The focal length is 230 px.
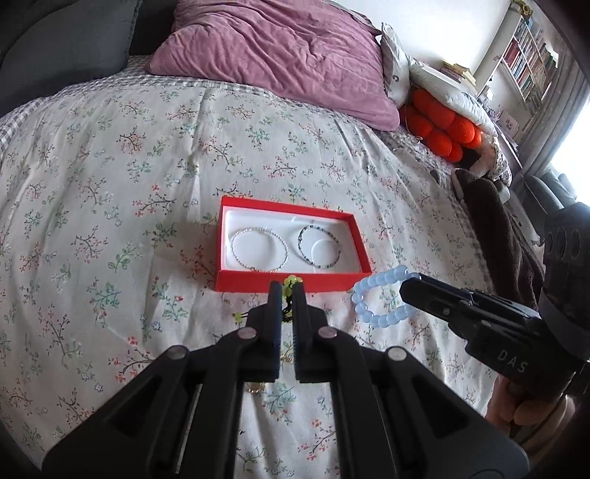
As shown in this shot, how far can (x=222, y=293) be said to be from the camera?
0.792 ft

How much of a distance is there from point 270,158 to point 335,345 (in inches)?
13.81

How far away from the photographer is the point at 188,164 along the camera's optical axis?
1.044 feet

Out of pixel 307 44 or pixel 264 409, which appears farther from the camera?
pixel 307 44

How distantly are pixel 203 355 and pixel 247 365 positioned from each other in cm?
1.6

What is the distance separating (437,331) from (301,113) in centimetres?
52.6

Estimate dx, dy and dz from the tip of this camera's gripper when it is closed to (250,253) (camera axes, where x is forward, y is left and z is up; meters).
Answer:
(0.111, 0.036, 0.012)

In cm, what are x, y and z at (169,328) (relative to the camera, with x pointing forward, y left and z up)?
(19.2, 11.6, -9.7)

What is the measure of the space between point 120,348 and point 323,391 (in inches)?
8.76

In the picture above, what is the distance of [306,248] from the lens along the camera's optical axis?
0.273m

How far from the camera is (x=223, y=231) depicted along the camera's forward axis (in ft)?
0.769

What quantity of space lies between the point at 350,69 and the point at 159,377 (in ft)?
2.632

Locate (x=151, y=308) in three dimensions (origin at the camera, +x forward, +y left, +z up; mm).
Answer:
(193, 137, -78)

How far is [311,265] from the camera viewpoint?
262 millimetres

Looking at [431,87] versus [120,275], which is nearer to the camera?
[120,275]

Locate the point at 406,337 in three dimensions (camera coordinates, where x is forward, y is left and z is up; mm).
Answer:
(280, -182, -159)

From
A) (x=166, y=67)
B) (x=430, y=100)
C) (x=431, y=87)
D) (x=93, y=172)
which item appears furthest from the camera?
(x=430, y=100)

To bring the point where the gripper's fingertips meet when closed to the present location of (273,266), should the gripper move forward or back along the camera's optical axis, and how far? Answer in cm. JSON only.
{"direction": "forward", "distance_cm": 11.1}

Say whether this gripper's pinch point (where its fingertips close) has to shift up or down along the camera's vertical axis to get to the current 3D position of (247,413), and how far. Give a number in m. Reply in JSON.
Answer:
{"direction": "down", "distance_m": 0.147}

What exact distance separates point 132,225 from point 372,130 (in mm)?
765

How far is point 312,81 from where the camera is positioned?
0.541m

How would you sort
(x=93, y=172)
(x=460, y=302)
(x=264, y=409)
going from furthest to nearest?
(x=93, y=172) > (x=264, y=409) > (x=460, y=302)

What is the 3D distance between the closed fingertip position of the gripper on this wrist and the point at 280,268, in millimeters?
110

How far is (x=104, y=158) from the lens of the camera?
27.0cm

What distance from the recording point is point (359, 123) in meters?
0.617

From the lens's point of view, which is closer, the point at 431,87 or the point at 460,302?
the point at 460,302

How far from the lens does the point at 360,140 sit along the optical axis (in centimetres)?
50.3
